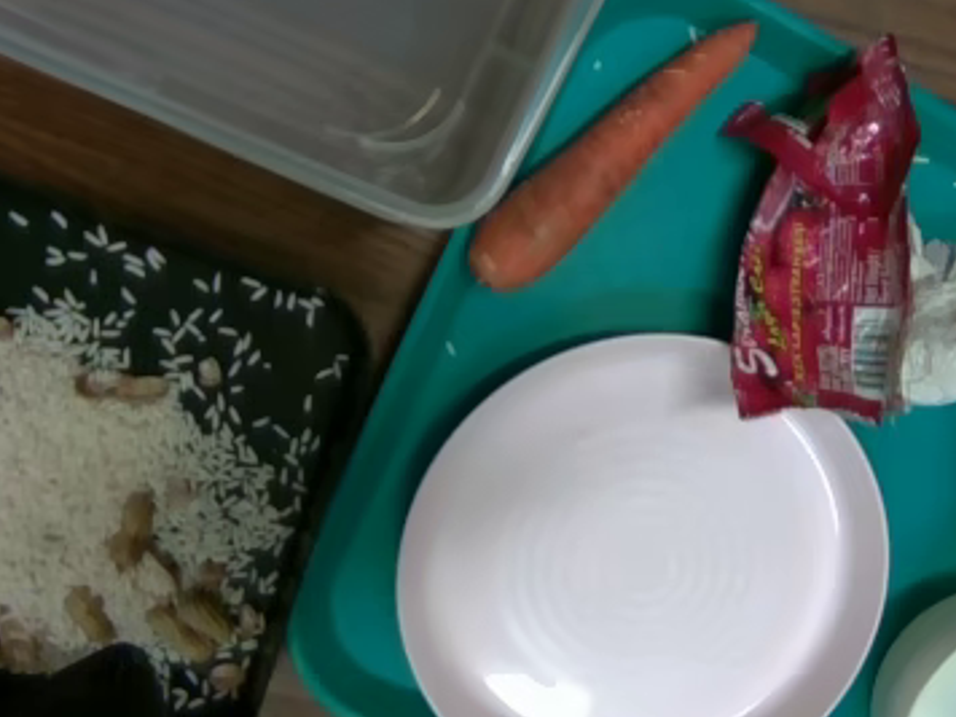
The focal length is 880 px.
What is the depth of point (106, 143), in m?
0.298
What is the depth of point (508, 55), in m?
0.307
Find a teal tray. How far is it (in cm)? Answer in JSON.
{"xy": [645, 277], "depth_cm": 32.9}
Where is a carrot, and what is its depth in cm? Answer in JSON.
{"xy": [551, 210], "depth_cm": 29.1}
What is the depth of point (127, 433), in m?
0.307
